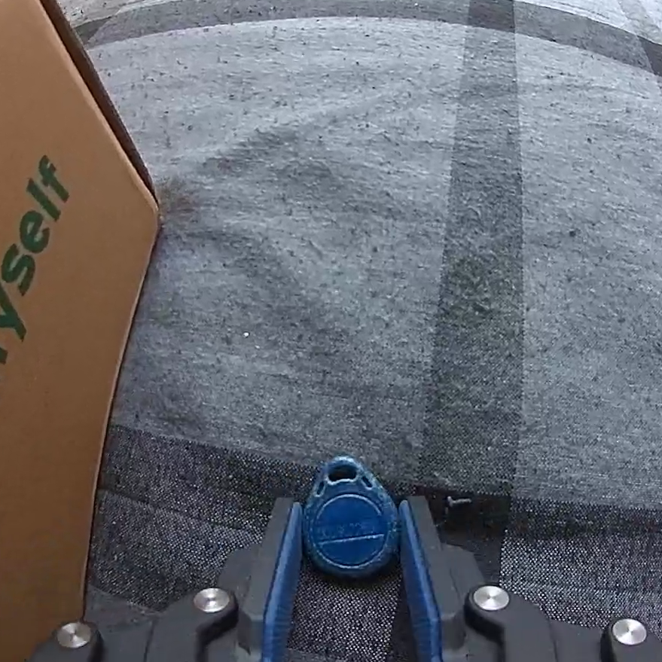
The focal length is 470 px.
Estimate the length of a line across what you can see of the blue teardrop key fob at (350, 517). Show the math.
Real size ≈ 3.3 cm
Opposite edges: (350, 457), (350, 579)
Apparent size = 579 - 457 = 122 px
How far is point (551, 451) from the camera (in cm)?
12.5
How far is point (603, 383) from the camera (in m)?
0.13
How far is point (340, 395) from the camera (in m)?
0.14
